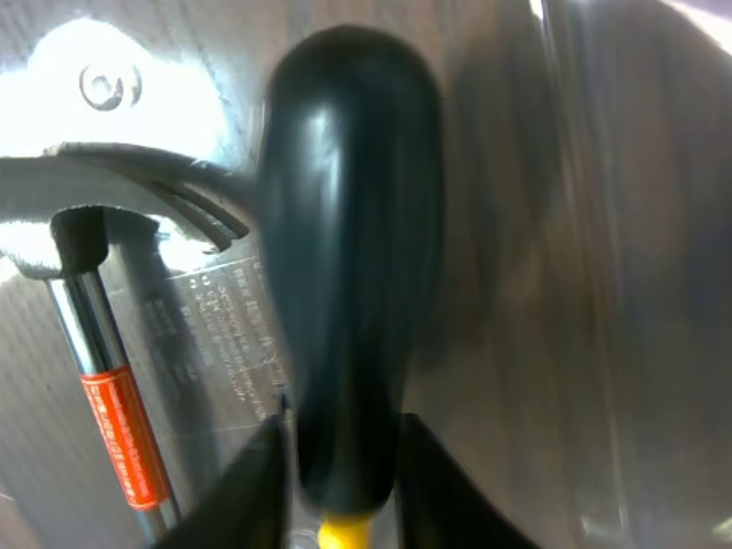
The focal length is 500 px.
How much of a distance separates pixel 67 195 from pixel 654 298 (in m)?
0.12

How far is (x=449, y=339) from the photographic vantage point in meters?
0.11

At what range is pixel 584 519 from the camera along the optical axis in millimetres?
121

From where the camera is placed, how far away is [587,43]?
8.7 centimetres

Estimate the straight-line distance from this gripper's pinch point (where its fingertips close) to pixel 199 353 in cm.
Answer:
3.9

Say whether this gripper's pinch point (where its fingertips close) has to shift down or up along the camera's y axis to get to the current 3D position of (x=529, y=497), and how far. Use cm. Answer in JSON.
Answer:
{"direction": "down", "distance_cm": 1.9}

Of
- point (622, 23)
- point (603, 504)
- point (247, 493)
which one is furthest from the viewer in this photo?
point (603, 504)

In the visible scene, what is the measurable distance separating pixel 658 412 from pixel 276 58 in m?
0.11

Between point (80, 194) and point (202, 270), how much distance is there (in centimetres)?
2.7

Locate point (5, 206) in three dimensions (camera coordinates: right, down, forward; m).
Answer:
(-0.066, -0.012, 0.087)

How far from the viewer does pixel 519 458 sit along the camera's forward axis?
0.12 metres

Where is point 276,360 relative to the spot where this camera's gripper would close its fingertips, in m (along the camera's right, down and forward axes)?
(-0.015, -0.015, 0.015)

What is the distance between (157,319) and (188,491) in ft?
0.16

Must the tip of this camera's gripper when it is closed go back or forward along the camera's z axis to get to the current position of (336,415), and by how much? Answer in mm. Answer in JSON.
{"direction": "back", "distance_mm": 18}

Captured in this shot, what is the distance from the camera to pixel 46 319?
0.11m

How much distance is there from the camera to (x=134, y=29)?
3.48 inches

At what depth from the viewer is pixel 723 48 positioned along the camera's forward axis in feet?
0.28

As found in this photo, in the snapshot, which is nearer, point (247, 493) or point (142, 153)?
point (247, 493)

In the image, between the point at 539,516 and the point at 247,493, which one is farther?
the point at 539,516

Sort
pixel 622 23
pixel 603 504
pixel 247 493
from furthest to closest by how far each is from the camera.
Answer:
pixel 603 504 > pixel 622 23 > pixel 247 493

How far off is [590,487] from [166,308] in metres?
0.11

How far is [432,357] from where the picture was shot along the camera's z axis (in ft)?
0.36

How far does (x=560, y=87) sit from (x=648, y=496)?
0.313 feet

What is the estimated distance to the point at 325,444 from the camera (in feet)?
0.26

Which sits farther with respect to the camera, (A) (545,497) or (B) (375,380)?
(A) (545,497)

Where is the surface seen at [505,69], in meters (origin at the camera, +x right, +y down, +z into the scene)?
(0.025, -0.036, 0.089)

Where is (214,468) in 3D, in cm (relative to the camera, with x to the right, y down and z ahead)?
(-3.8, 4.9, 12.2)
